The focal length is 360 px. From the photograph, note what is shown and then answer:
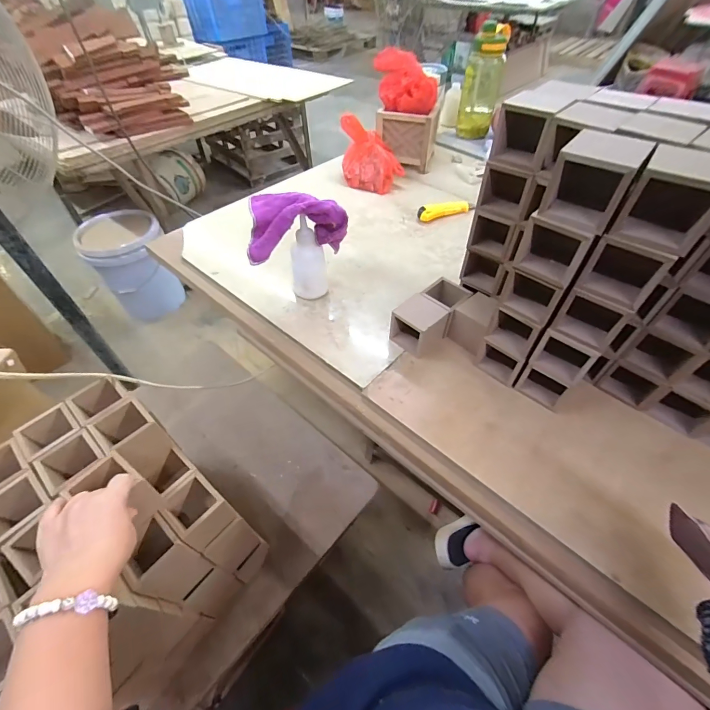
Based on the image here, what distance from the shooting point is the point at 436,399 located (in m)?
0.497

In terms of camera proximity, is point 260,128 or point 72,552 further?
point 260,128

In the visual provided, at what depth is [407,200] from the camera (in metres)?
0.855

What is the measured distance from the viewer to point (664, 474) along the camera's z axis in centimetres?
44.2

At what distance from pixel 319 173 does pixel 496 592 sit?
100.5cm

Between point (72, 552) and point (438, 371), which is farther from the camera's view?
point (438, 371)

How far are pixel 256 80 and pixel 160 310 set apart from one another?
1198 mm

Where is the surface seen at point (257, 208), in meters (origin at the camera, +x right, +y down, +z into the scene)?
(-0.139, -0.210, 0.515)

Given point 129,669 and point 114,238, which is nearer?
point 129,669

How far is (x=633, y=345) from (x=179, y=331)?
162.8 cm

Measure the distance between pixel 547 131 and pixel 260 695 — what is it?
1.188m

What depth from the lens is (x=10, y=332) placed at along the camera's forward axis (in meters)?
1.282

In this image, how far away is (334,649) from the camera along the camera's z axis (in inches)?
34.84

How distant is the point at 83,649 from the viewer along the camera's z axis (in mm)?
256

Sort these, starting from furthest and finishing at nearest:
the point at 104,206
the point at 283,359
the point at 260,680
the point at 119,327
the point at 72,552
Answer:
1. the point at 104,206
2. the point at 119,327
3. the point at 260,680
4. the point at 283,359
5. the point at 72,552

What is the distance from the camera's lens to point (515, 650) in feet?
1.532

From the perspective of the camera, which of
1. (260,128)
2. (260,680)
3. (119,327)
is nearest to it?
(260,680)

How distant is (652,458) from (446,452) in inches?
10.30

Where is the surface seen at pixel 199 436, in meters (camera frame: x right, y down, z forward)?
(-0.331, 0.173, 0.766)

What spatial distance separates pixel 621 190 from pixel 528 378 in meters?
0.271

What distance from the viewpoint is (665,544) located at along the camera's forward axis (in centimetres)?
37.8

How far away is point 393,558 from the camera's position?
102.3 cm

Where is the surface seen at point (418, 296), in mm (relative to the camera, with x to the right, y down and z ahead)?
(97, -89, 548)
